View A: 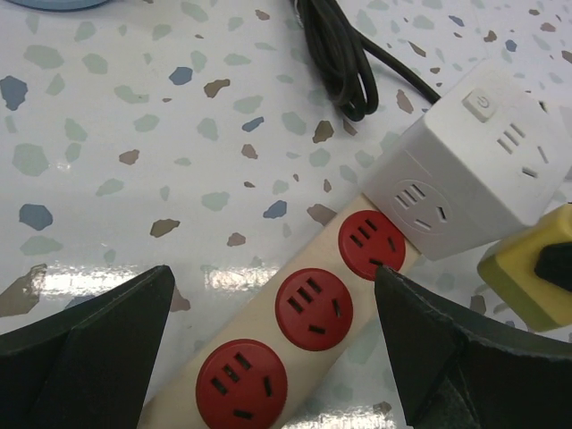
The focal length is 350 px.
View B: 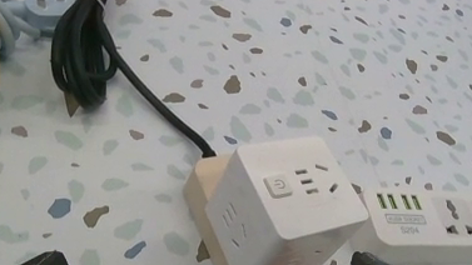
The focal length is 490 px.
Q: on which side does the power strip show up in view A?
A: Left
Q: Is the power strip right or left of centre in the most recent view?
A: Right
